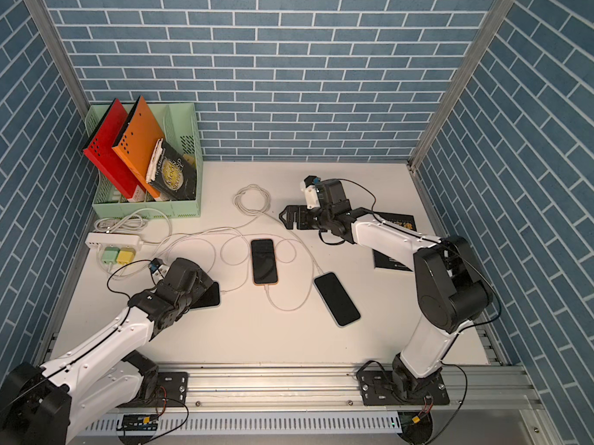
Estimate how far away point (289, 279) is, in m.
0.930
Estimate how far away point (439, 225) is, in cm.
112.0
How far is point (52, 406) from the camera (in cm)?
40.0
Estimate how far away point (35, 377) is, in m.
0.427
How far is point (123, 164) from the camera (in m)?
0.887
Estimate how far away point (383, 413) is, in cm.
72.8
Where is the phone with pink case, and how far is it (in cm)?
(263, 253), 96.6 cm
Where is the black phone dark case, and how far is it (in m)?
(330, 289), 0.907 m
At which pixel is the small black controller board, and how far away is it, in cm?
(130, 421), 73.5 cm
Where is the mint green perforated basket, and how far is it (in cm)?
(177, 124), 107.4 cm
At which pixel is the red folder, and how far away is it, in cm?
(99, 148), 87.5 cm
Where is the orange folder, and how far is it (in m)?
(133, 144), 0.889 m
